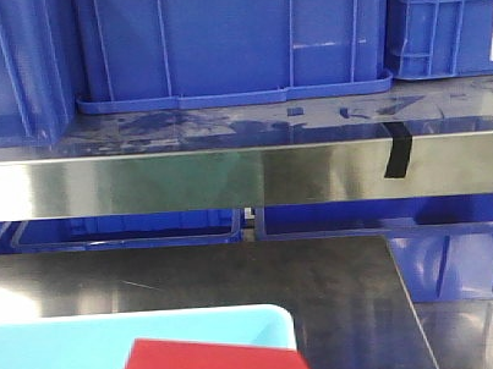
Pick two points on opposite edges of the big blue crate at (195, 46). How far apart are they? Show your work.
Real size ≈ 33.0 cm
Opposite edges: (83, 50), (384, 40)
Size in the image = √((384 - 83)² + (50 - 40)²) = 301 px
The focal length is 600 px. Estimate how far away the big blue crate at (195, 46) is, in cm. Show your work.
Distance = focal length · real size / size in the image = 600 · 33.0 / 301 = 65.8 cm
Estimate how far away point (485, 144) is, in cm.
51.7
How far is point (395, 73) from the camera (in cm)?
69.0
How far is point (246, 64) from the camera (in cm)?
67.9
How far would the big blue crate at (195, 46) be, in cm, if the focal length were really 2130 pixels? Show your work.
Distance = focal length · real size / size in the image = 2130 · 33.0 / 301 = 233.5 cm
